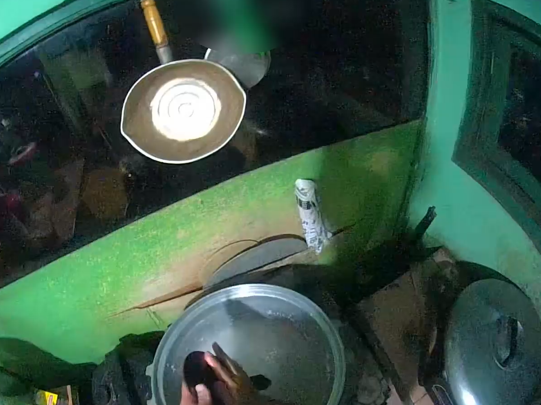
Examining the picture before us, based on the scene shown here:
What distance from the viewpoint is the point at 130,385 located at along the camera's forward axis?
23.45 inches

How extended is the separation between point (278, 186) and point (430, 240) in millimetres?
843

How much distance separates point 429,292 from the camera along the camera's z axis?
87.1 cm

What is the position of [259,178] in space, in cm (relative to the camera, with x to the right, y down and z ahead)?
(-2.6, -6.0, 70.5)

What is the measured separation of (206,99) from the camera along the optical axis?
484 millimetres

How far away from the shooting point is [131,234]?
59.2 cm

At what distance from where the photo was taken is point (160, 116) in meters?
0.473

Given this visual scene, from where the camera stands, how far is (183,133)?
498 millimetres

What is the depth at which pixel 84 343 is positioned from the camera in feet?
2.476

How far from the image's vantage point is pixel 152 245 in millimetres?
639

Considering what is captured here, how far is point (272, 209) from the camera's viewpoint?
0.787m

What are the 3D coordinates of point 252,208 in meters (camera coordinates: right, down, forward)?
(-0.049, 0.016, 0.750)

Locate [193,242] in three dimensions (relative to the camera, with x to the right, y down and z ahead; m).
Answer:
(-0.203, 0.104, 0.706)
